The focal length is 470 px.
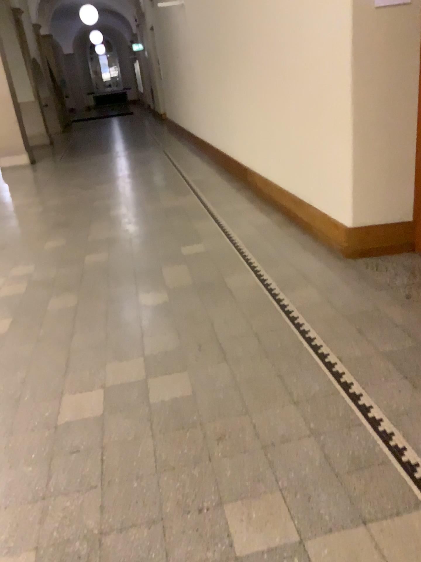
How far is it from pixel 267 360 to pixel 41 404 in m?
1.08

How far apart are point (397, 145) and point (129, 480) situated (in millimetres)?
2553

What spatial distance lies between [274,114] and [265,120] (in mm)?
272

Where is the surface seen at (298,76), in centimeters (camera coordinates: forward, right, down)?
(362, 68, -153)

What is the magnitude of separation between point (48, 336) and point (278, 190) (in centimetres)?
268

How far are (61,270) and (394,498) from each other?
2.97 metres

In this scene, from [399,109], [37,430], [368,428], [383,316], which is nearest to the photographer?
[368,428]

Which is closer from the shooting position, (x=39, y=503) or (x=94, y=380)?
(x=39, y=503)

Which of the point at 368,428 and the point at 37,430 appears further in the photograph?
the point at 37,430

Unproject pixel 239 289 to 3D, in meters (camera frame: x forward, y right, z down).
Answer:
(3.05, 0.19, 0.10)

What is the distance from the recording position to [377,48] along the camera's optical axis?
2809 millimetres

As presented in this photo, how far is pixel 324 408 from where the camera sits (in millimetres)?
1928

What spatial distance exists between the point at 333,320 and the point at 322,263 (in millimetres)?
824

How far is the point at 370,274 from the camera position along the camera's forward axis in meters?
3.04

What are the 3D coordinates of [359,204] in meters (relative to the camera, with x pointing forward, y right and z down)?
(3.16, 1.01, -0.48)

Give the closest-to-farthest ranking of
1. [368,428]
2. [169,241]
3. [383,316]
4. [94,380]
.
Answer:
[368,428], [94,380], [383,316], [169,241]

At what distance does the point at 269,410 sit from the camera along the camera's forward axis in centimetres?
196

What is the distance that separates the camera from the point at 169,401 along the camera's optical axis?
82.4 inches

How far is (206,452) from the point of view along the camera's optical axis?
5.83ft

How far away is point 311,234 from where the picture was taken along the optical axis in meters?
3.87

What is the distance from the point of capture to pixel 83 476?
1.73m

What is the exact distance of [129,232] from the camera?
4453 mm

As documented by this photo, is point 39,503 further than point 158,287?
No
